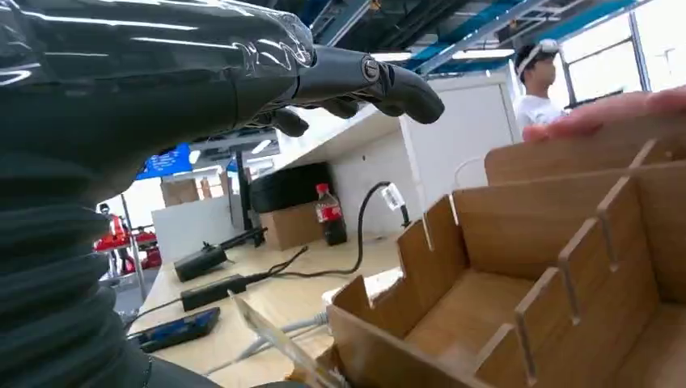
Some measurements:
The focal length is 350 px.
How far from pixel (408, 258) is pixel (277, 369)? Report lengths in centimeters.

17.9 cm

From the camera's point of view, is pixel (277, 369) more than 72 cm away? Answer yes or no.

no

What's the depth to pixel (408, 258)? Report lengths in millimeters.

211 mm

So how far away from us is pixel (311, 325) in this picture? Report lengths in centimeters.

38.6 cm

